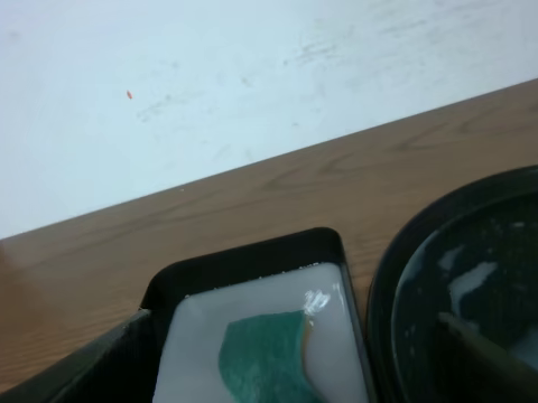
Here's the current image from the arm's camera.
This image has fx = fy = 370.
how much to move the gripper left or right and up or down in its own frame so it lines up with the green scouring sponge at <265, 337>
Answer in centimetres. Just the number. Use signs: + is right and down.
-2.1, 13.4
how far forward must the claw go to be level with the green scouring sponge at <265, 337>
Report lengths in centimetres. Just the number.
12.4
